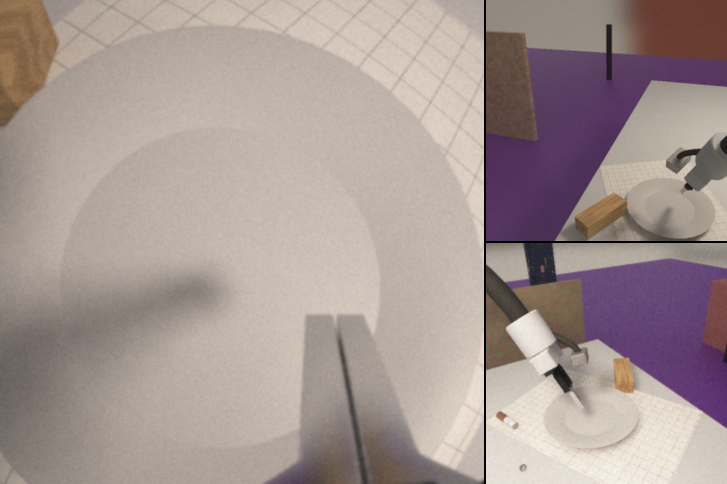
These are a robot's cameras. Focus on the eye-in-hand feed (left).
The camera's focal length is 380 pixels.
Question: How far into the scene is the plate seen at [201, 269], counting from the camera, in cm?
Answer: 14.2cm

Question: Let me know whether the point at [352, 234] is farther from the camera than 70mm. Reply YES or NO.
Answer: YES

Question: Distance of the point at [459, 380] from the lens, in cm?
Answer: 13.2cm

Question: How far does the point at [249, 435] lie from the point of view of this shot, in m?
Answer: 0.132m

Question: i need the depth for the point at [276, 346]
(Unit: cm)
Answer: 13.9cm

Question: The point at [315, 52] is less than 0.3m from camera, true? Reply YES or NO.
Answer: YES

